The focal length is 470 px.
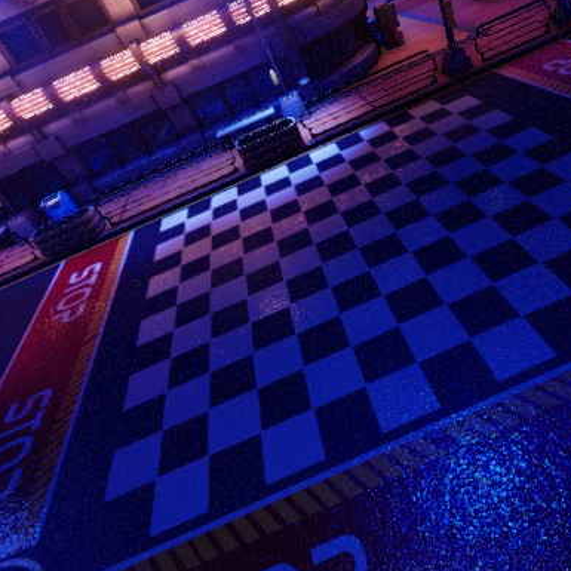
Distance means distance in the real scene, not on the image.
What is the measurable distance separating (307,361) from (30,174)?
668 inches

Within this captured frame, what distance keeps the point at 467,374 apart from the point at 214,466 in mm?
4154

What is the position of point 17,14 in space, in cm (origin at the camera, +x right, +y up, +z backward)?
(-921, 944, -1629)

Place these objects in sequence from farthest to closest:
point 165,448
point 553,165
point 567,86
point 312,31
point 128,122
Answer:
point 128,122 > point 312,31 > point 567,86 > point 553,165 > point 165,448

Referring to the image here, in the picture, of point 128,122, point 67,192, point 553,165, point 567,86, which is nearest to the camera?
point 553,165

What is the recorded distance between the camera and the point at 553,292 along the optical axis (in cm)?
742

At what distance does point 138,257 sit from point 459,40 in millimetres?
15172

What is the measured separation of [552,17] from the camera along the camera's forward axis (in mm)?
15255

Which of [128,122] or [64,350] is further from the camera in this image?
[128,122]

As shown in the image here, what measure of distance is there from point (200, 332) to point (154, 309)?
6.96 feet

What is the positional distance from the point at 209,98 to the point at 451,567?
59.8ft

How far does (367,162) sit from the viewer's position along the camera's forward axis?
44.6 feet

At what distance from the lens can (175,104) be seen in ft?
60.7

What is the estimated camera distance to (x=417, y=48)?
19.5 metres

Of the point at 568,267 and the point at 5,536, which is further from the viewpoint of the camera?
the point at 5,536

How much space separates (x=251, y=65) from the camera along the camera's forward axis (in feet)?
59.1

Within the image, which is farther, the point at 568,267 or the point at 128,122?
the point at 128,122

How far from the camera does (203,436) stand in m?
8.46

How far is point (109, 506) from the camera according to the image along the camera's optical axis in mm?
8262

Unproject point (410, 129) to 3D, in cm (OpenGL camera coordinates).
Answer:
(392, 492, -1408)

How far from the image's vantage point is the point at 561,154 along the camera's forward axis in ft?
32.7

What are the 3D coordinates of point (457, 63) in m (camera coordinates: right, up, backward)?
(5.98, 7.76, -15.18)

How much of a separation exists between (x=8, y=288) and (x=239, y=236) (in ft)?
29.8
